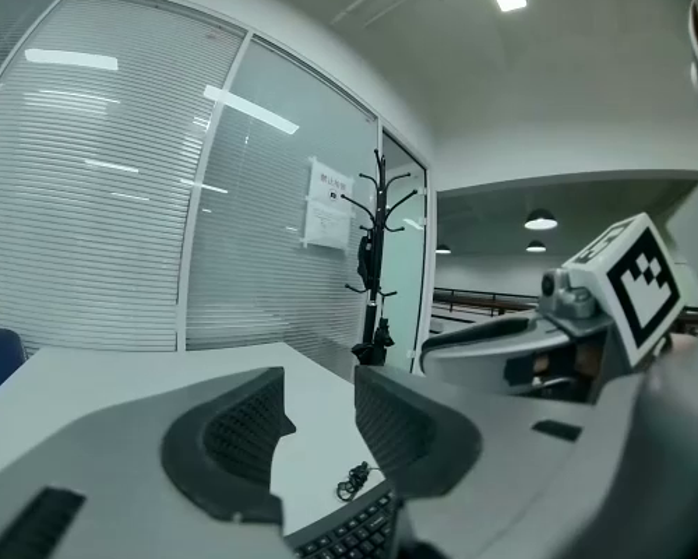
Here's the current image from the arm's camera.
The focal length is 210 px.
Prompt: From where the camera stands, is the point at (447, 113) or the point at (295, 64) closer?
Response: the point at (295, 64)

Prompt: What's the camera depth reading for the point at (465, 172)?
Response: 1.95 metres

Prompt: Estimate how far from the lens the point at (138, 278) is.
Response: 0.52 metres

Prompt: distance the point at (352, 260) and the point at (138, 278)
Response: 1.09 metres

Prompt: Which has the larger distance to the camera, the point at (416, 130) or the point at (352, 260)?
Response: the point at (416, 130)

Prompt: Looking at this photo, what's the depth of the point at (464, 115)?
Response: 1.94 metres

Prompt: What's the 3D distance the point at (465, 172) to the point at (464, 115)?
Response: 0.81 metres

